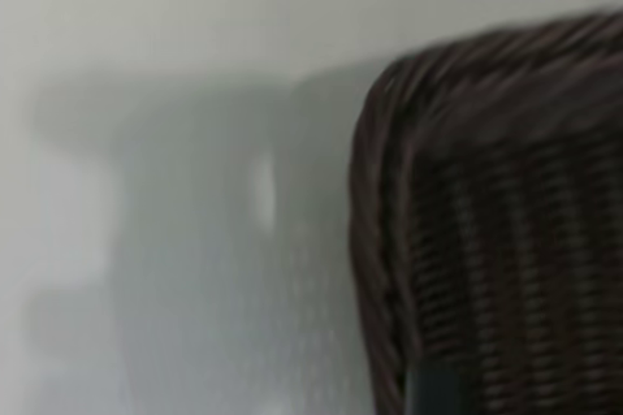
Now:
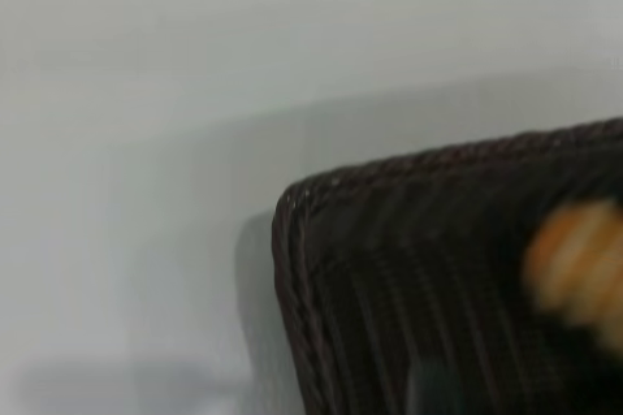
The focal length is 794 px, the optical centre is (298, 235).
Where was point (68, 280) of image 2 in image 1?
[21, 166]
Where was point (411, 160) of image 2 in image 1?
[613, 29]
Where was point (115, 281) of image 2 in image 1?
[93, 171]
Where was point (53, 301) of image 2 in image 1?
[0, 197]
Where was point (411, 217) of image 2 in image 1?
[565, 106]
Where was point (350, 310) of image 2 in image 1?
[444, 234]
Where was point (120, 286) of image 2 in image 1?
[101, 180]
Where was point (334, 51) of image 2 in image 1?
out of view
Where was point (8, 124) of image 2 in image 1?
out of view
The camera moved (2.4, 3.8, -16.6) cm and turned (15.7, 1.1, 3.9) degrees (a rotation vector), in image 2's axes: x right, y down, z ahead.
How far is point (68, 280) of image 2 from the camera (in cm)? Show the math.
Same point in image 1: (21, 166)
Lens distortion: small
Without the rotation = (21, 166) rotated by (-15.7, -1.1, -3.9) degrees = (2, 406)
Parallax in y = 406 - 280 = 126 px
Pixels from centre = 406 - 235 = 171 px
Depth = (focal length · move down - pixels from centre · move ahead) / parallax = (794 · 3.8 - 171 · (-16.6)) / 126 = (3017.2 - (-2838.6)) / 126 = 5855.8 / 126 = 46.5 cm
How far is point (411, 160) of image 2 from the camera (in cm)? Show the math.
Same point in image 1: (613, 29)
Lens distortion: small
Without the rotation = (613, 29) rotated by (-15.7, -1.1, -3.9) degrees = (578, 232)
Parallax in x = 578 - 411 = 167 px
Pixels from centre = 578 - 298 = 280 px
Depth = (focal length · move right - pixels from centre · move ahead) / parallax = (794 · 2.4 - 280 · (-16.6)) / 167 = (1905.6 - (-4648)) / 167 = 6553.6 / 167 = 39.2 cm
